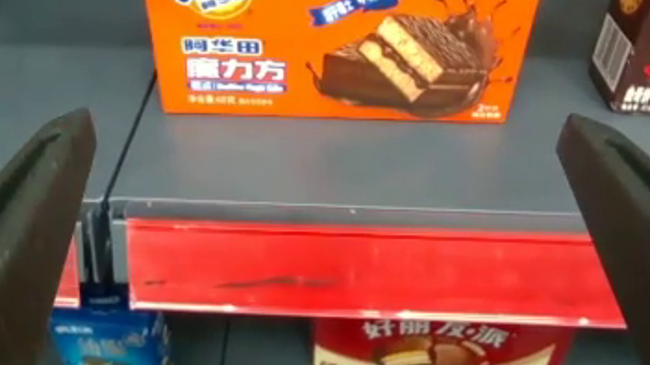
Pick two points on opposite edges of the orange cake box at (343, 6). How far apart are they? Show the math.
True span ≈ 16.5 cm
Edge pixels: (147, 3), (534, 10)
Span in pixels = √((534 - 147)² + (10 - 3)²) = 387 px
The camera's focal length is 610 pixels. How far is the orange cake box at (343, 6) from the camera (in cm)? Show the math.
Depth = focal length · true span / span in pixels = 610 · 16.5 / 387 = 26.0 cm
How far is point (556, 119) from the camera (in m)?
0.306
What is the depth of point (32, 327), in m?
0.089
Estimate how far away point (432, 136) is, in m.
0.289
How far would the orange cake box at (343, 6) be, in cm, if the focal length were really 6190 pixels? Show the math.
Depth = focal length · true span / span in pixels = 6190 · 16.5 / 387 = 263.9 cm
